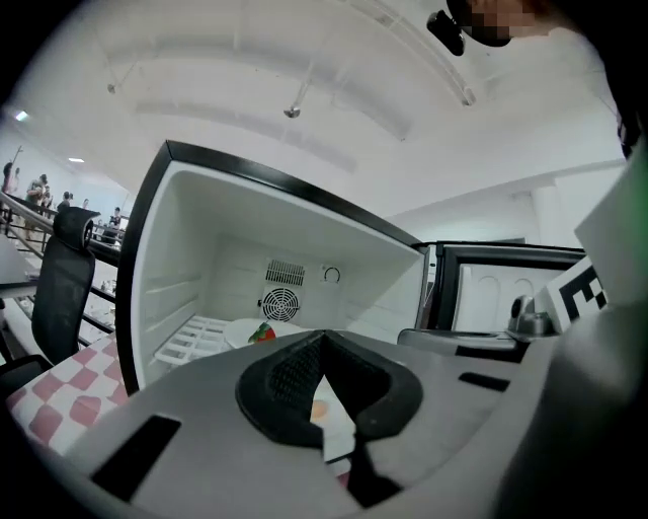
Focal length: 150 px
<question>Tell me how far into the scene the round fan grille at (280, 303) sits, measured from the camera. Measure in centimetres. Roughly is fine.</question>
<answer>32 centimetres</answer>
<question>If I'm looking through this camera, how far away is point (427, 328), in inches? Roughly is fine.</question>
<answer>8 inches</answer>
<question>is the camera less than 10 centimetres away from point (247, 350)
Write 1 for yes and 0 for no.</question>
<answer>1</answer>
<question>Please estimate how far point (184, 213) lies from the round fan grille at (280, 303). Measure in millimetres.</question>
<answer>247 millimetres</answer>
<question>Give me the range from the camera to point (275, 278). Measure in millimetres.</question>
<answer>329 millimetres</answer>
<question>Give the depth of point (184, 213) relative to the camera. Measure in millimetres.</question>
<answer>133 millimetres</answer>
